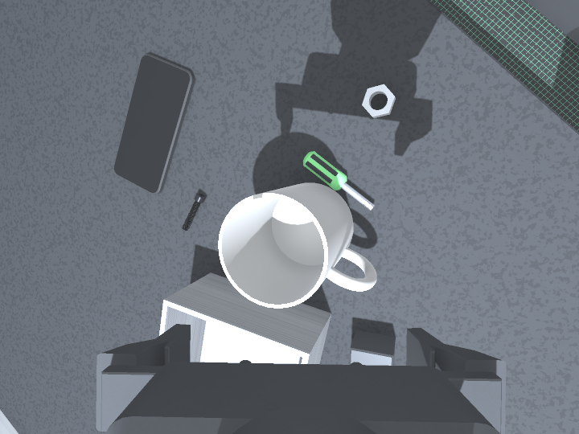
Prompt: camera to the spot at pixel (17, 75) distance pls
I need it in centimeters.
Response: Approximately 49 cm

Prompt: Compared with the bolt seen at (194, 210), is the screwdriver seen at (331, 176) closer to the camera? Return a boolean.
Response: True

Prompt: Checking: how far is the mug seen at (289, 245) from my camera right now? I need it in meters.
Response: Approximately 0.39 m

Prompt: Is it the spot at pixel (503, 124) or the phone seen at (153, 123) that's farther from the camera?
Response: The phone seen at (153, 123)

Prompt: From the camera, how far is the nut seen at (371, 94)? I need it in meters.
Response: Approximately 0.33 m

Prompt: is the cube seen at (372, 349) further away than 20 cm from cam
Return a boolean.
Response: True

